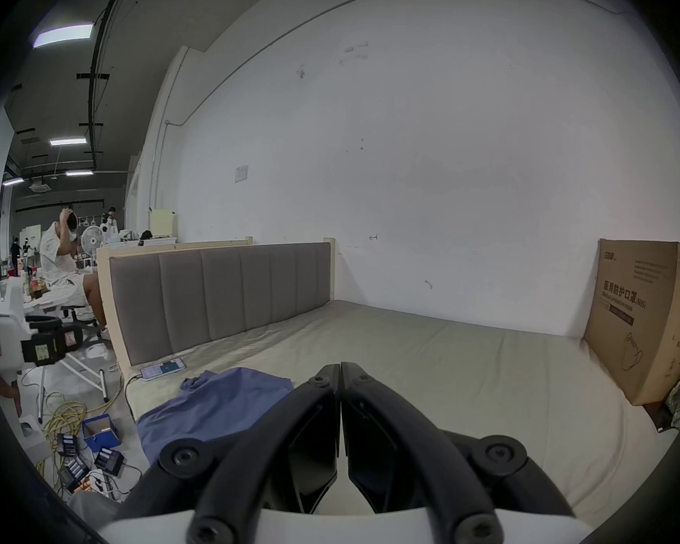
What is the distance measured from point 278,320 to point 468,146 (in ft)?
4.198

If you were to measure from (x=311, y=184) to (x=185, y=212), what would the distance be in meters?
2.707

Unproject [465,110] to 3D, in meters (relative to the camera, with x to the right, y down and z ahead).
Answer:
(0.653, -0.846, 0.820)

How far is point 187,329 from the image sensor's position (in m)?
0.650

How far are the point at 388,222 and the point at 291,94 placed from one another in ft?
4.715

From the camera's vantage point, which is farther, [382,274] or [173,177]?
[173,177]

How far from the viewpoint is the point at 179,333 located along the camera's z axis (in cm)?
62.2

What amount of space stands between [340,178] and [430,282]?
82.5cm

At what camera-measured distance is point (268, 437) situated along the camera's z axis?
0.052 metres

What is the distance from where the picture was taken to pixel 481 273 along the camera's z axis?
93.1 cm

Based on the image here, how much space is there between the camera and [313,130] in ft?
4.504

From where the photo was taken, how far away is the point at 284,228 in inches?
64.06

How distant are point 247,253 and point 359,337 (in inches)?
22.41

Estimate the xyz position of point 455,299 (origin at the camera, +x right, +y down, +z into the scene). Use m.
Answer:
(0.586, 0.142, 1.018)

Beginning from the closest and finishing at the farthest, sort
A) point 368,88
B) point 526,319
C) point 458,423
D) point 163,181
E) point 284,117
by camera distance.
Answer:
point 458,423 → point 526,319 → point 368,88 → point 284,117 → point 163,181

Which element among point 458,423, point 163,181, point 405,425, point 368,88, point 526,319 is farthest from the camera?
point 163,181

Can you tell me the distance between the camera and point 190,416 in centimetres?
35.9

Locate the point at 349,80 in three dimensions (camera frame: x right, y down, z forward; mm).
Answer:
(58, -1332, 1155)

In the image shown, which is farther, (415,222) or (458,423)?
(415,222)

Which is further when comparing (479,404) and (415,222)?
(415,222)

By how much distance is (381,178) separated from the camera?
1156 mm

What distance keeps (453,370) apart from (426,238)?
68.7cm

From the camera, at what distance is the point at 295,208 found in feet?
5.054
